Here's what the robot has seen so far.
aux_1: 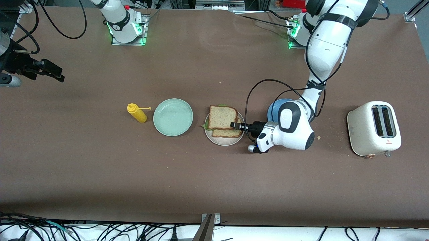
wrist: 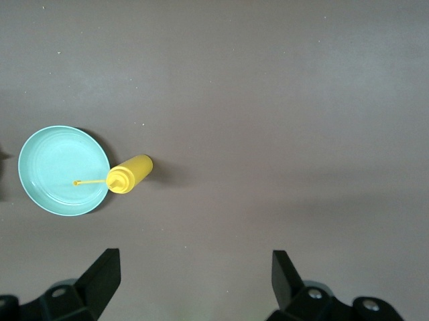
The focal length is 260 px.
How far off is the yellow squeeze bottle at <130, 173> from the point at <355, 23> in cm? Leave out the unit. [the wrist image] 52.2
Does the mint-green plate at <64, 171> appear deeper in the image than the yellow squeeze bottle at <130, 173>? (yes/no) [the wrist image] yes
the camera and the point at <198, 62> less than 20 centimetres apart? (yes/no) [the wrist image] no
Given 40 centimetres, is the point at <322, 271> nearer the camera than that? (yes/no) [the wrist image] no
